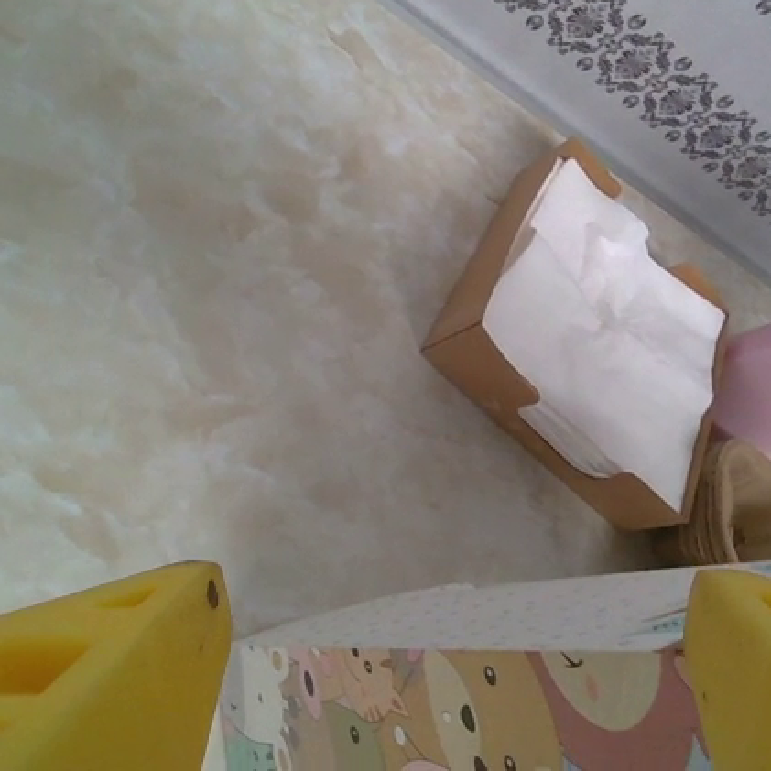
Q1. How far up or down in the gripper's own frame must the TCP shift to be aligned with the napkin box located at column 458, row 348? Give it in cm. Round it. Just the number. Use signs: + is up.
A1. -13

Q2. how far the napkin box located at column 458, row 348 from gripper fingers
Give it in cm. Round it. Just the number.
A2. 34

